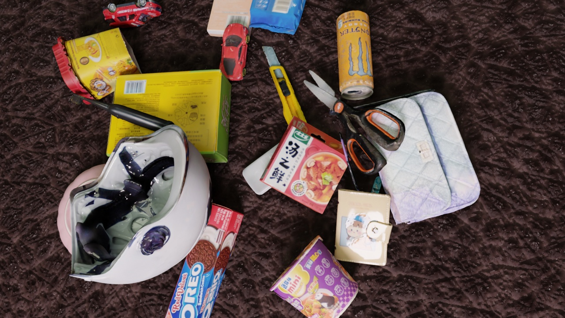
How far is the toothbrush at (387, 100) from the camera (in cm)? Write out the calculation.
Opposite edges: (355, 109), (435, 90)
Physical size parallel to the image plane ≈ 14.2 cm
Size in pixels = sqrt((435 - 355)^2 + (109 - 90)^2) = 82 px
Focal length ≈ 410 px
Depth = focal length * physical size / size in pixels = 410 * 14.2 / 82 = 71.0 cm
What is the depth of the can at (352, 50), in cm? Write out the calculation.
Opposite edges: (351, 10), (357, 100)
Physical size parallel to the image plane ≈ 15.7 cm
Size in pixels = sqrt((357 - 351)^2 + (100 - 10)^2) = 90 px
Depth = focal length * physical size / size in pixels = 410 * 15.7 / 90 = 71.5 cm
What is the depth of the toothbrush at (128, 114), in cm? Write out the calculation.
Opposite edges: (72, 96), (164, 126)
Physical size parallel to the image plane ≈ 17.0 cm
Size in pixels = sqrt((164 - 72)^2 + (126 - 96)^2) = 97 px
Depth = focal length * physical size / size in pixels = 410 * 17.0 / 97 = 71.9 cm
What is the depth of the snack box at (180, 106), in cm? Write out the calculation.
Opposite edges: (110, 118), (230, 118)
Physical size parallel to the image plane ≈ 22.0 cm
Size in pixels = 230 - 110 = 120 px
Depth = focal length * physical size / size in pixels = 410 * 22.0 / 120 = 75.2 cm
